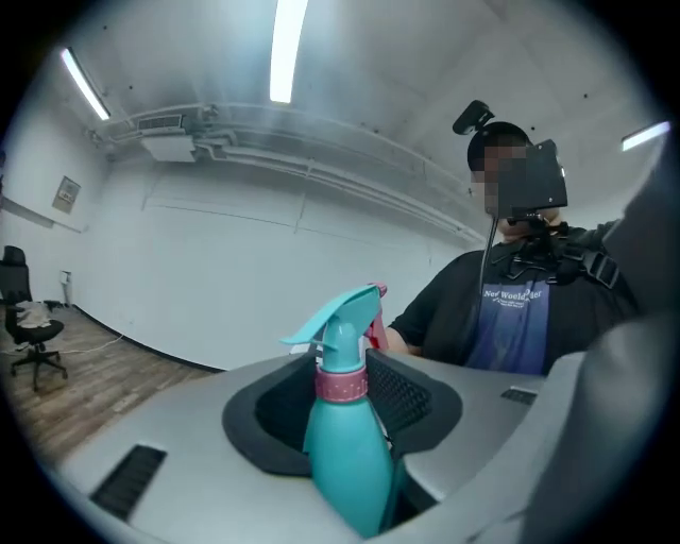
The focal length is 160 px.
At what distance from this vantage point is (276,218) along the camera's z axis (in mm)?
2349

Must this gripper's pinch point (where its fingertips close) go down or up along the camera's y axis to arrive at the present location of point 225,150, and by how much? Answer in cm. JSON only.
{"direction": "up", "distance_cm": 166.7}

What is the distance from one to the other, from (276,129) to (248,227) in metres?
1.63

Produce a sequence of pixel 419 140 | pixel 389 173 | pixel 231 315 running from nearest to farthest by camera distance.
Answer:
pixel 231 315 < pixel 419 140 < pixel 389 173

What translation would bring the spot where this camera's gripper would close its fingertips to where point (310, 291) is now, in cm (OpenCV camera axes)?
(-44.8, 30.2, 226.2)

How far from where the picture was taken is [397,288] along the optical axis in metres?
2.86

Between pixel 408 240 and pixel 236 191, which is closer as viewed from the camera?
pixel 236 191

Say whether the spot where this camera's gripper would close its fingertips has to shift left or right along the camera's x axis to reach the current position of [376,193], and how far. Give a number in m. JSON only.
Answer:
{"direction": "right", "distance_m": 0.573}

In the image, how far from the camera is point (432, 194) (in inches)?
127.58

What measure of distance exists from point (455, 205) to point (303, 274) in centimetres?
401.6

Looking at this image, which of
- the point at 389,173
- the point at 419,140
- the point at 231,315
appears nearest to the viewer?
the point at 231,315

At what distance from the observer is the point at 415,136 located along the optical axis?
7.217 ft

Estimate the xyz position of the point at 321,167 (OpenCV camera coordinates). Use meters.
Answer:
(-0.254, -1.376, 1.974)

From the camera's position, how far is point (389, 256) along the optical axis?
9.521 feet

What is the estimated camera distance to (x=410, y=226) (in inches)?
125.76

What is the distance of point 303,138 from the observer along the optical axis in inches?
82.03

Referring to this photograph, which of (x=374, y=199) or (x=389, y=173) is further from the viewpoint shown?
(x=389, y=173)

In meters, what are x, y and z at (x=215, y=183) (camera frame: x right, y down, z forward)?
(-2.062, -1.404, 2.076)

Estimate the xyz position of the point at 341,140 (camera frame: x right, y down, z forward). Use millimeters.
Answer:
(27, -2224, 2372)

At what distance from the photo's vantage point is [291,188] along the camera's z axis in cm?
248.4

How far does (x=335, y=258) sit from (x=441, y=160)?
115.75 inches

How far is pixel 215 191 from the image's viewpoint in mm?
2069

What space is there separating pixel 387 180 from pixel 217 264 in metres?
3.35

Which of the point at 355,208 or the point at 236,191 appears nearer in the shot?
the point at 236,191

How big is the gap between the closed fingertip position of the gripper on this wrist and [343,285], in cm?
244.8

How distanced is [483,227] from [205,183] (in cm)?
669.5

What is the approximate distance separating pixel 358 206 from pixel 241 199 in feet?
6.58
